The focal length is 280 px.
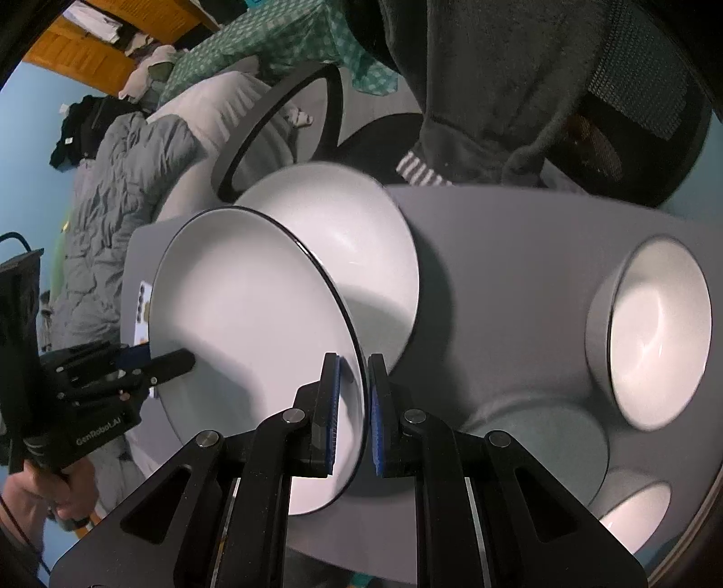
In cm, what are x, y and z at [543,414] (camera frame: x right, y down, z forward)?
(13.0, 8.0, 14.5)

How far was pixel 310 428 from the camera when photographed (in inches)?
3.05

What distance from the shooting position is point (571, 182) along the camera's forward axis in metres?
0.30

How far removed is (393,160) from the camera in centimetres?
41.5

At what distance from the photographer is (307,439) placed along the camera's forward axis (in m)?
0.07

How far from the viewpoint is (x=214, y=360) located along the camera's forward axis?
0.16 metres

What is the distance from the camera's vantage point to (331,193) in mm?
172

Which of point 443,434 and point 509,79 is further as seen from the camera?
point 509,79

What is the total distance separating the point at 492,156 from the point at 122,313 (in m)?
0.61

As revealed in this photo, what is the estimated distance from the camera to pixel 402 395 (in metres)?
0.09

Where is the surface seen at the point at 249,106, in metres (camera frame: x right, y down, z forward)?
(-0.363, -0.666, 0.771)

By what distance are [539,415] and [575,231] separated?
0.13 m

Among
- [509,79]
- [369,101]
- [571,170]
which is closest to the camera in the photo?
[509,79]

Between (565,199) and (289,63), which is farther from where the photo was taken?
(289,63)

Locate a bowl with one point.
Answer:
(655,335)

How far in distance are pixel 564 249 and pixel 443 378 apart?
12.1cm

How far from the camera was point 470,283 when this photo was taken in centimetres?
17.0

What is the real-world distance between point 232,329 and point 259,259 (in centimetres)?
5.1
